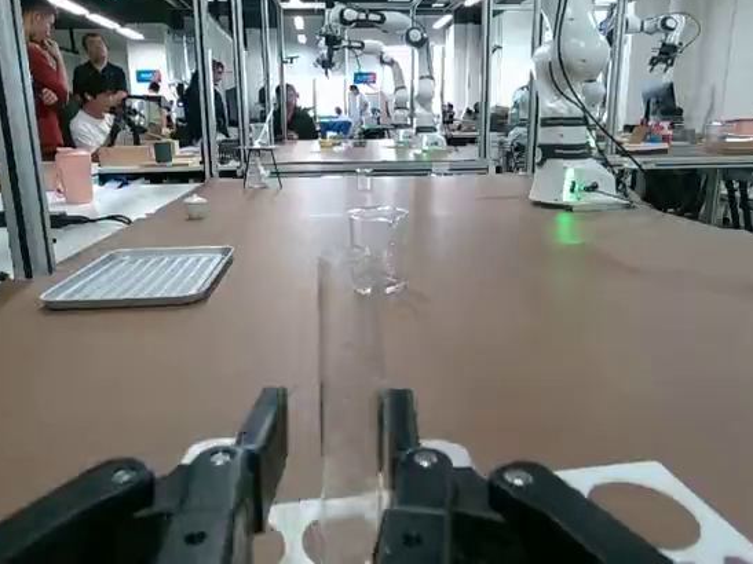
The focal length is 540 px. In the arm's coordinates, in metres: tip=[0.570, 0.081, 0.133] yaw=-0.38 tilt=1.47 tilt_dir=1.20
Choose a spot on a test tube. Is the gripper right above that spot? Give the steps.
Test tube: at (347, 387)
Spot straight below the gripper: (339, 414)
Offset right in the image: about 0.004 m
Offset up in the image: about -0.022 m, after correcting for the viewing angle (in raw pixels, the point is above the landing spot)
Image right, in the arm's axes = (cos(yaw), sin(yaw)) = (cos(-0.38), sin(-0.38)) = (0.929, -0.371)
Image up, in the arm's axes = (-sin(yaw), cos(yaw)) = (0.371, 0.929)
Move = offset right * image right + offset up * image up = 0.004 * (0.929, -0.371) + (-0.022) * (0.371, 0.929) = (-0.004, -0.022) m
Target = tip + move = (0.570, 0.081) + (-0.004, -0.022) = (0.566, 0.059) m
Distance to move = sqrt((-0.004)^2 + (-0.022)^2) = 0.022 m
Lined up (within 0.02 m)? 0.022 >= 0.02, so no
